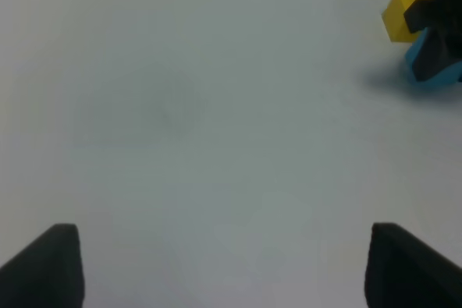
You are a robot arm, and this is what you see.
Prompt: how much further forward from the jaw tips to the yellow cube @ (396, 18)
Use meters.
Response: 0.395 meters

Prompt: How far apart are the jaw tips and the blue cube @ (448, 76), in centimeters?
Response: 38.4 centimeters

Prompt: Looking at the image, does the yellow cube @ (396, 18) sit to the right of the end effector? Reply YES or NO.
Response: YES

